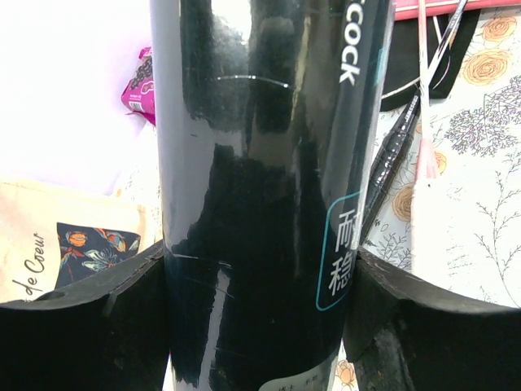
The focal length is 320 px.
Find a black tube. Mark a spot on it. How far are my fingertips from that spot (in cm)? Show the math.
Where the fingertips would meet: at (257, 239), depth ≈ 14.9 cm
Black tube: at (266, 121), depth ≈ 6.8 cm
Forward = object depth - fingertip depth = 6.8 - 14.9 = -8.1 cm
Right of the fingertips ≈ 0.3 cm
Down from the fingertips ≈ -3.6 cm
Straight-line distance = √(forward² + right² + down²) = √((-8.1)² + 0.3² + (-3.6)²) = 8.9 cm
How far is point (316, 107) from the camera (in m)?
0.069
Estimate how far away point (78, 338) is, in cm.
4.3
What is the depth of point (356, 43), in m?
0.068
